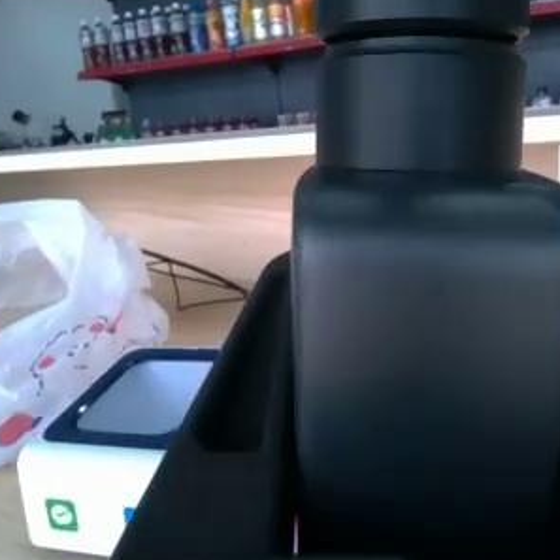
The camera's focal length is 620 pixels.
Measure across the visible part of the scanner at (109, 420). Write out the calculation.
Physical size ≈ 11.9 cm
Endpoints: (43, 547), (148, 348)
Size in the image = √((148 − 43)² + (547 − 348)²) = 225 px
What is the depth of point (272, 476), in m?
0.08
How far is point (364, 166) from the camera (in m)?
0.08
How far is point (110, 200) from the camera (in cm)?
79.2
